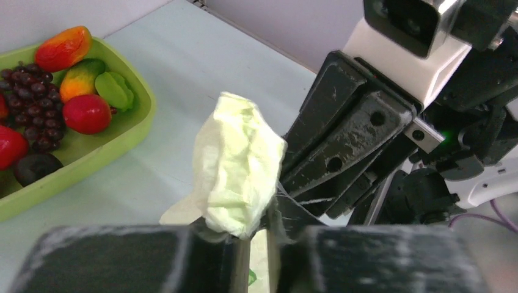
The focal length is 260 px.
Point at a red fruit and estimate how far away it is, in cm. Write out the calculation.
Position in the image: (87, 112)
Edges: (87, 94), (87, 133)
Size in the image = 133 − 94 = 39 px
Physical size ≈ 6.9 cm
Depth = focal length × physical size / size in the image = 260 × 6.9 / 39 = 46.0 cm
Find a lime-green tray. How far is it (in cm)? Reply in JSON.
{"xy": [80, 161], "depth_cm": 39.8}
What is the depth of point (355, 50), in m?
0.15
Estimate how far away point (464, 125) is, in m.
0.21
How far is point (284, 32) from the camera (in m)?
0.75
